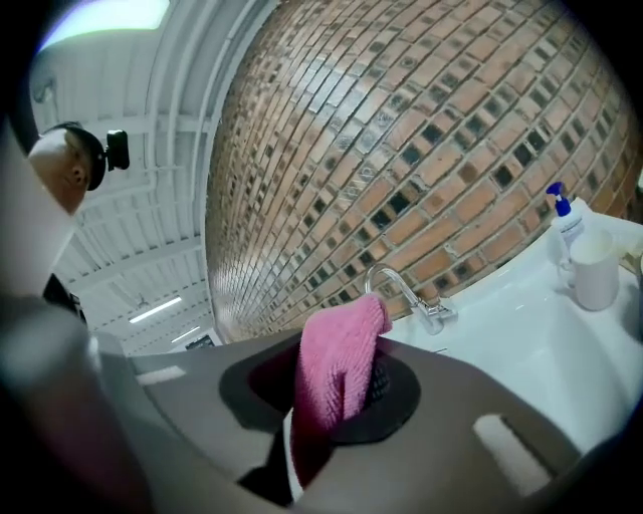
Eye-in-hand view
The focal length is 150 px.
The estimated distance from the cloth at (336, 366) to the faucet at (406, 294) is 13 inches.
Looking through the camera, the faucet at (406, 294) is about 13 inches away.
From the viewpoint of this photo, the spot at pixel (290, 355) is 3 inches away.
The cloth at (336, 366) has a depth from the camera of 3 inches.
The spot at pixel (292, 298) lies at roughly 31 inches from the camera.
